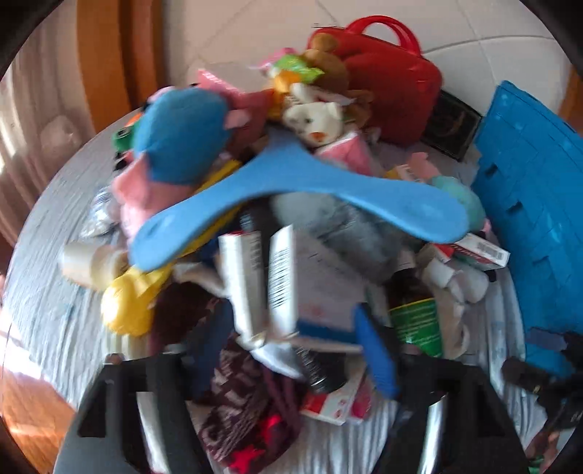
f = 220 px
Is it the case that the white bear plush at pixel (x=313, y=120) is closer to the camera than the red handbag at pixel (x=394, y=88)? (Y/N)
Y
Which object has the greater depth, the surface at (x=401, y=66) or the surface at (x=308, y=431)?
surface at (x=401, y=66)
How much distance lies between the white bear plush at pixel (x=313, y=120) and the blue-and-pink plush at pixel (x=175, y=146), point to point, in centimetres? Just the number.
13.3
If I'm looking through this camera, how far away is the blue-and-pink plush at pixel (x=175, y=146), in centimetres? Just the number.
16.4
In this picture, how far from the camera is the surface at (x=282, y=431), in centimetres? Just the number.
13.1
